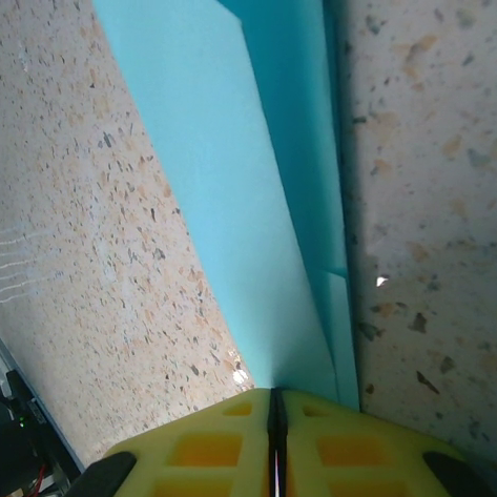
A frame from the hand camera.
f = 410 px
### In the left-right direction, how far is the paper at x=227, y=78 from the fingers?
Relative to the jaws, the side-to-side position of the paper at x=227, y=78 is 0.4 inches left.

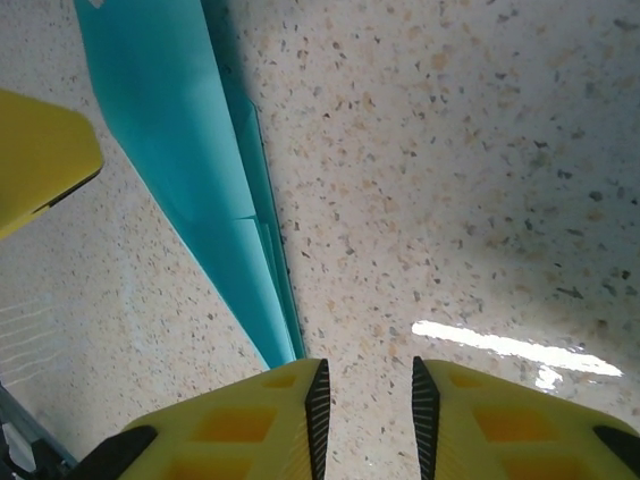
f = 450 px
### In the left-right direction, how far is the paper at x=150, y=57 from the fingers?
Relative to the jaws, the side-to-side position of the paper at x=150, y=57 is 3.3 inches left.

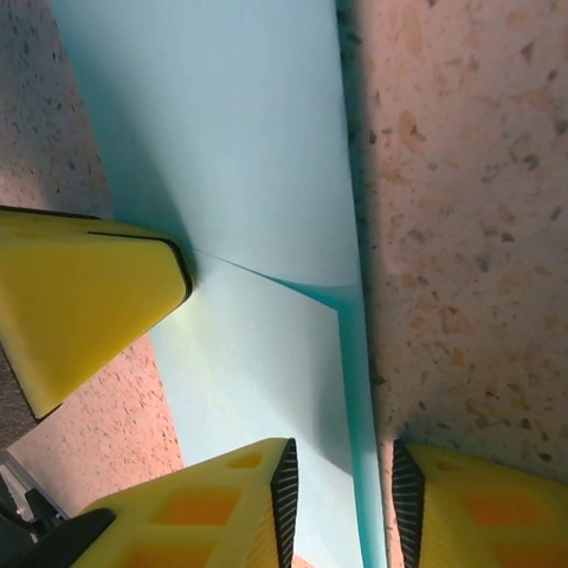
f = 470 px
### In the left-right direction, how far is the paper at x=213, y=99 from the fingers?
Relative to the jaws, the side-to-side position of the paper at x=213, y=99 is 1.0 inches left.

